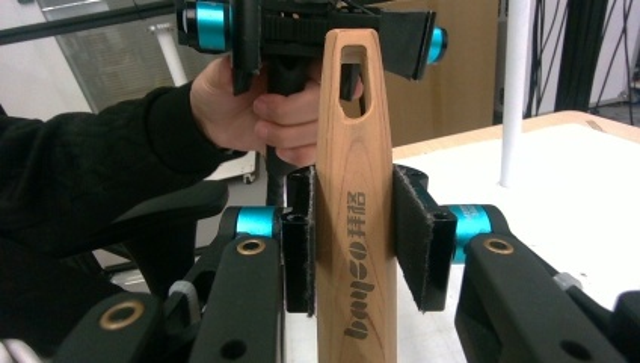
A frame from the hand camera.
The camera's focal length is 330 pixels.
**Does the spot at pixel (163, 50) sit beyond the 100 centimetres mark from the camera? Write 1 for yes and 0 for no.**
1

**In three-dimensional space, how far apart are the spot at pixel (163, 50) and the wooden handle near (355, 204) (cm)? A rough figure will do. Spell it out.**
Two hundred thirteen centimetres.

**dist the spot at pixel (381, 324) to the spot at pixel (479, 76) (cm)? A rough figure will do. Spell it out.**
Two hundred fifteen centimetres.

**Give me the range from the camera to the spot at pixel (381, 324). (Unit: cm) A rough figure will do. Spell it out.**
Nine centimetres.

